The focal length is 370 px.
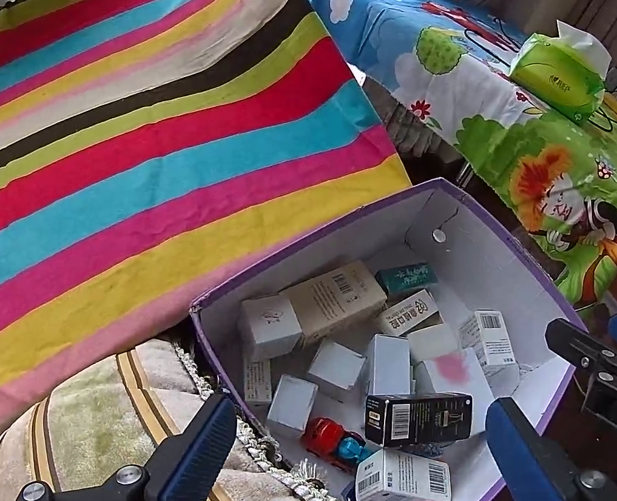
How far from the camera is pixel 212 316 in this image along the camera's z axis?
0.273 m

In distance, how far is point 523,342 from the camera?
37.2 centimetres

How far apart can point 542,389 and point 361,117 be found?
35.3cm

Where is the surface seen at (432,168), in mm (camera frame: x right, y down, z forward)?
(461, -318, 1341)

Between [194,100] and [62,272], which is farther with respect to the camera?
[194,100]

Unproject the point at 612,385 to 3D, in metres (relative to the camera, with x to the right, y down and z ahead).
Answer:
(0.114, 0.048, 0.099)

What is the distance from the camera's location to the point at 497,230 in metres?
0.364

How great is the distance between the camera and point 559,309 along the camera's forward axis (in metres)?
0.324

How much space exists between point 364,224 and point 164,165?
0.204 metres

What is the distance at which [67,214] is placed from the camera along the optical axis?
0.291 metres

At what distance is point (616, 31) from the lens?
2.545ft

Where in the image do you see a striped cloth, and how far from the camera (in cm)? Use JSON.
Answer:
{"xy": [93, 151], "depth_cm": 34.5}

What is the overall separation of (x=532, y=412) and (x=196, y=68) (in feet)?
1.868

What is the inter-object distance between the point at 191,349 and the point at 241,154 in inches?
7.97

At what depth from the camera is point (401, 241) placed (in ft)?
1.526

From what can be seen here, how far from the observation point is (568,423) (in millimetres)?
841

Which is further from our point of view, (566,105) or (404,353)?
(566,105)

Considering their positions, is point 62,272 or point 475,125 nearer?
point 62,272

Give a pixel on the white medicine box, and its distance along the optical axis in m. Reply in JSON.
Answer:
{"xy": [404, 482], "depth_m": 0.237}
